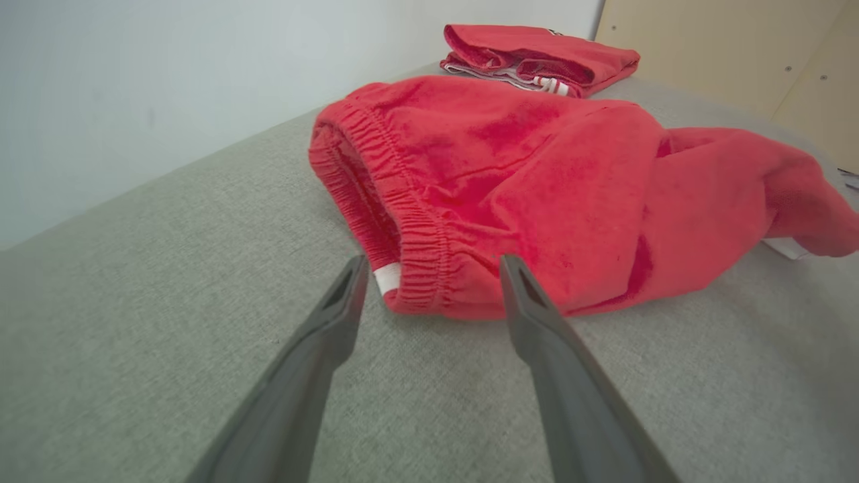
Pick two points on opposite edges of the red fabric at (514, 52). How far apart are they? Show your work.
Physical size ≈ 22.8 cm
Opposite edges: (444, 36), (624, 77)
Size in pixels = √((624 − 444)² + (77 − 36)²) = 185 px
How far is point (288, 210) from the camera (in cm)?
21.1
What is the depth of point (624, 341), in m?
0.16
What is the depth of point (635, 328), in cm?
16.9
